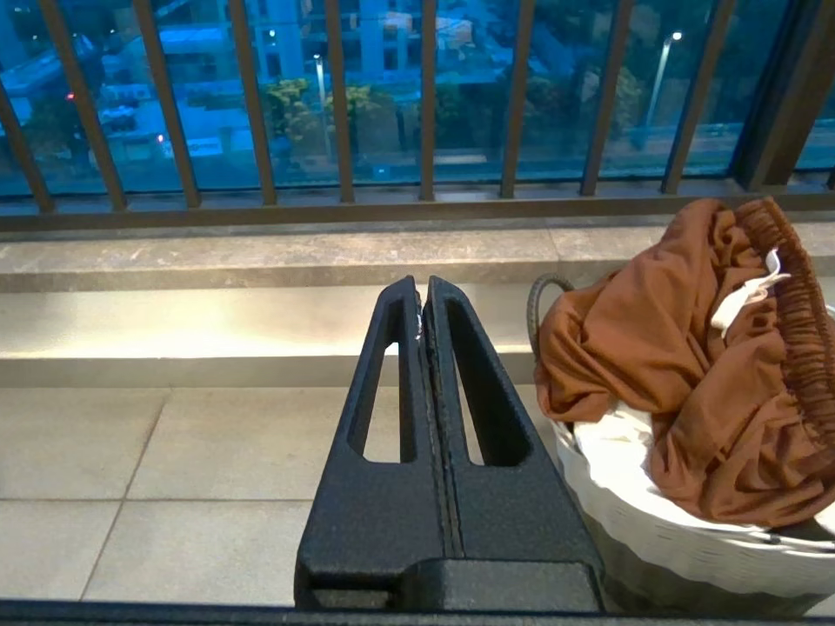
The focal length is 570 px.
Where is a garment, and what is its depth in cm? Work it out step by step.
Pixel: (683, 373)
Edge pixels: (630, 262), (804, 521)
Size in pixels = √((804 - 630)² + (521 - 262)²) = 312 px
Physical size ≈ 26.4 cm
Distance = focal length × physical size / size in pixels = 570 × 26.4 / 312 = 48.2 cm
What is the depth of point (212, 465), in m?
0.931
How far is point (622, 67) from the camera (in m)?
0.811
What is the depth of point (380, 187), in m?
0.942
